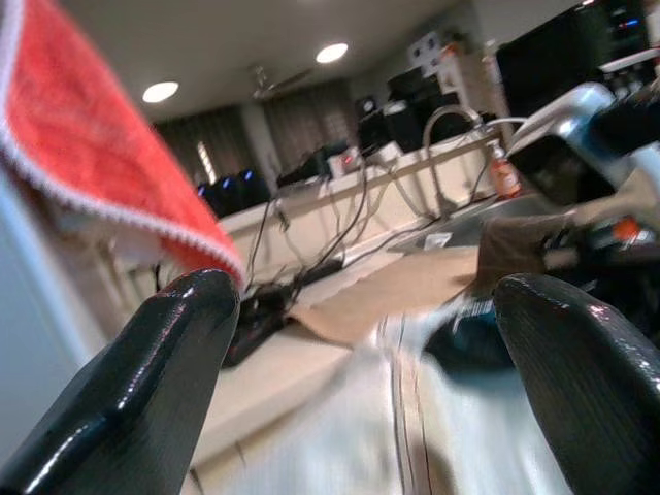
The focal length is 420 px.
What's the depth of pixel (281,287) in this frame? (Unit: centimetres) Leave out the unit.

73.4

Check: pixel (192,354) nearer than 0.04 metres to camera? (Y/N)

N.

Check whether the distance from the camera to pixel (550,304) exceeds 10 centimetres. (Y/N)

N.

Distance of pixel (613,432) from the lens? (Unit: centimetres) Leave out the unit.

6.4

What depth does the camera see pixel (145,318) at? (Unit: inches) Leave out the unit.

2.8

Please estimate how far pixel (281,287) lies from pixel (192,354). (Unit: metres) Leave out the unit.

0.665

